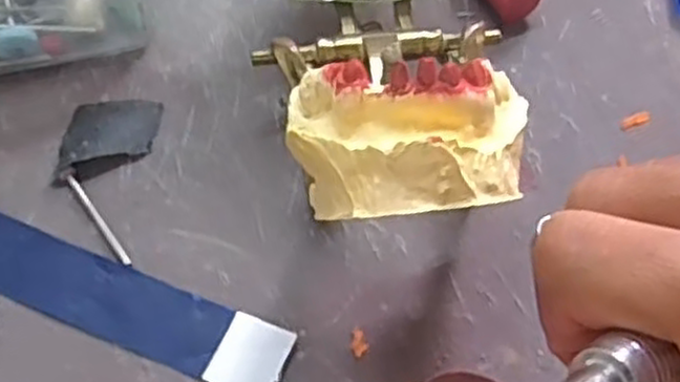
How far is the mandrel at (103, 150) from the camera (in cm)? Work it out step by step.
Opposite edges: (155, 101), (122, 264)
Real size ≈ 5.1 cm
Size in the image = sqrt((155 - 122)^2 + (264 - 101)^2) = 166 px
Focal length ≈ 790 px
Distance = focal length * real size / size in the image = 790 * 5.1 / 166 = 24.3 cm
